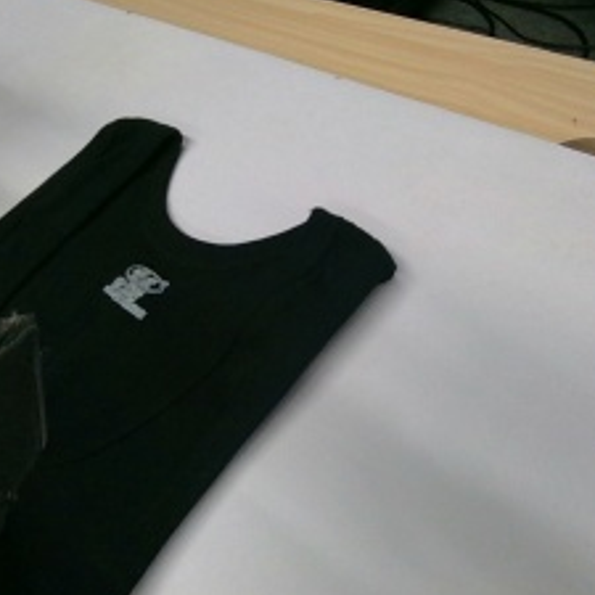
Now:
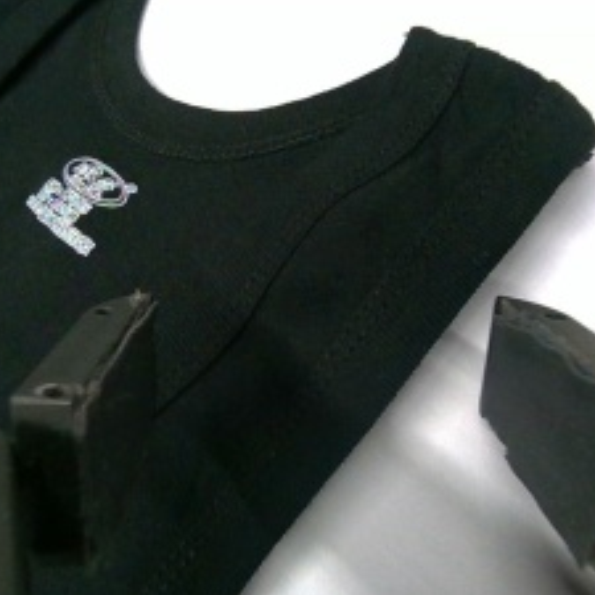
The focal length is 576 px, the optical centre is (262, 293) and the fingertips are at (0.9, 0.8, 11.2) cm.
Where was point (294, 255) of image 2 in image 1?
[250, 321]
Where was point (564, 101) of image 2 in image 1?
[380, 251]
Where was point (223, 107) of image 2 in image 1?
[216, 241]
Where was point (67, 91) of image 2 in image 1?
[126, 227]
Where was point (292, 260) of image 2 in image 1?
[249, 323]
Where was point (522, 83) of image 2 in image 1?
[362, 240]
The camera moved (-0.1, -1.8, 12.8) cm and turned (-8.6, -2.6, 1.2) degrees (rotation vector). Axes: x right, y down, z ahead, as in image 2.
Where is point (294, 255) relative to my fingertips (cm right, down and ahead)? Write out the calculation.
In image 1: (250, 321)
Lens distortion: small
With the camera's turn undone = (250, 321) rotated by (8.6, 2.6, -1.2) degrees = (276, 234)
Parallax in y = 234 - 255 = -21 px
Pixels from centre = 234 - 293 = -59 px
Depth = (focal length * move down - pixels from centre * move ahead) / parallax = (576 * (-1.8) - (-59) * 12.8) / (-21) = (-1036.8 - (-755.2)) / (-21) = -281.6 / (-21) = 13.4 cm
Right of the camera = (x - centre x) * depth / focal length = (294 - 262) * 13.4 / 576 = 0.7 cm
Down from the camera = (y - centre y) * depth / focal length = (255 - 293) * 13.4 / 576 = -0.9 cm
From the fingertips = (right, down, depth) - fingertips = (0.7, -0.9, 13.4) - (0.9, 0.8, 11.2) = (-0.2, -1.7, 2.2) cm
Is that point where the fingertips would close? no
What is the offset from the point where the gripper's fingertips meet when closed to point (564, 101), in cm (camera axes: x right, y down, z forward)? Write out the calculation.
In image 1: (380, 251)
Lens distortion: small
With the camera's turn undone = (380, 251) rotated by (8.6, 2.6, -1.2) degrees = (409, 159)
Parallax in x = 409 - 564 = -155 px
Pixels from centre = 409 - 262 = 147 px
Depth = (focal length * move right - pixels from centre * move ahead) / parallax = (576 * (-0.1) - 147 * 12.8) / (-155) = (-57.6 - 1881.6) / (-155) = -1939.2 / (-155) = 12.5 cm
Right of the camera = (x - centre x) * depth / focal length = (564 - 262) * 12.5 / 576 = 6.6 cm
Down from the camera = (y - centre y) * depth / focal length = (101 - 293) * 12.5 / 576 = -4.2 cm
From the fingertips = (right, down, depth) - fingertips = (6.6, -4.2, 12.5) - (0.9, 0.8, 11.2) = (5.7, -5.0, 1.3) cm
Is that point where the fingertips would close? no
